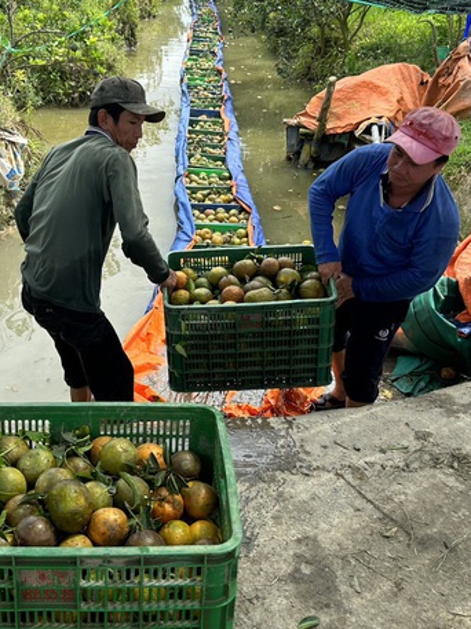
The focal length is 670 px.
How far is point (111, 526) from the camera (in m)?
1.931
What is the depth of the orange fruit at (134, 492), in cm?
205.5
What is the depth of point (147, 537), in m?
1.892
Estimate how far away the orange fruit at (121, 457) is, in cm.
216.8
